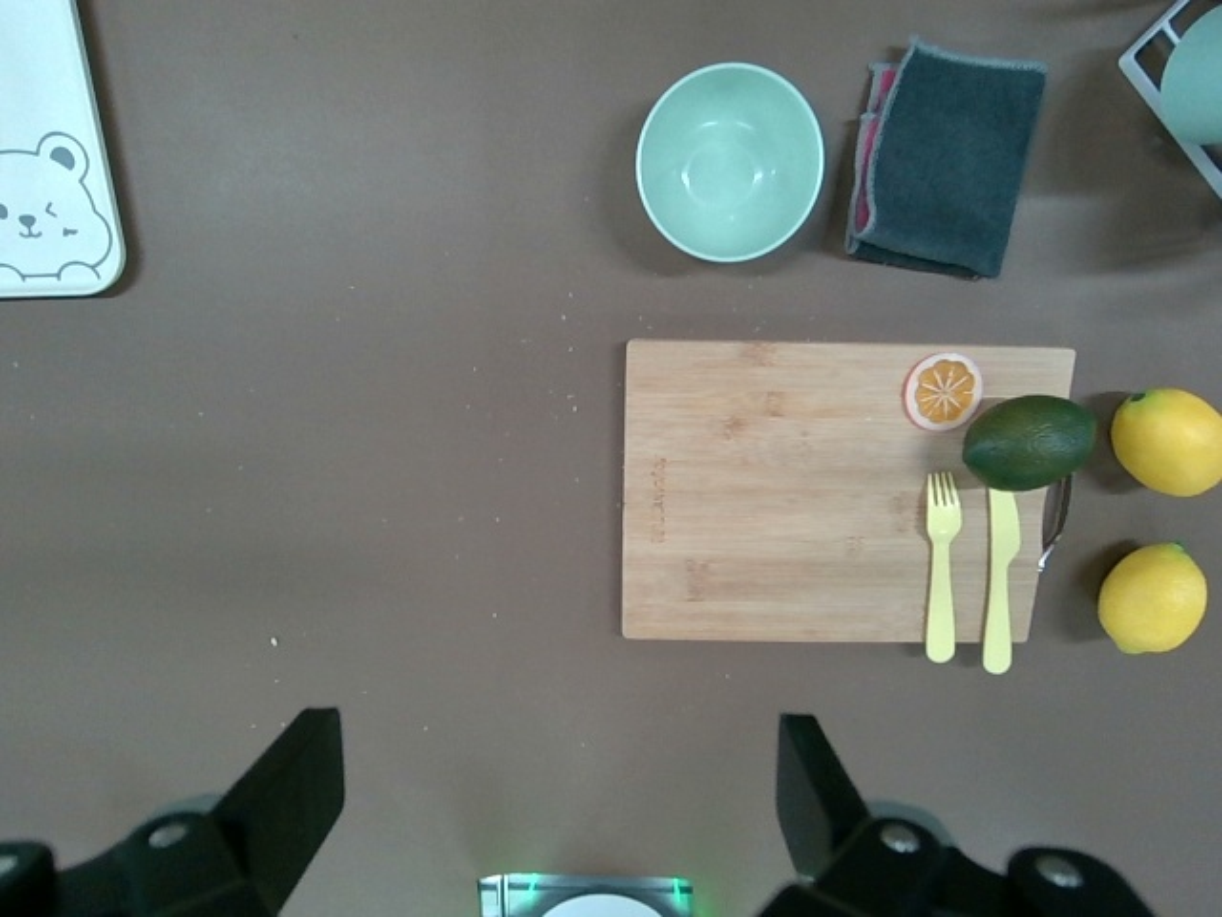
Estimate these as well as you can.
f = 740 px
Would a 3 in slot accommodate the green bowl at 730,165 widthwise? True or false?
False.

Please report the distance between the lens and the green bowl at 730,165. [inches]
20 in.

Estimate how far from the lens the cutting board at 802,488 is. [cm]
56 cm.

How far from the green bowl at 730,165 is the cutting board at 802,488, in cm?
24 cm.

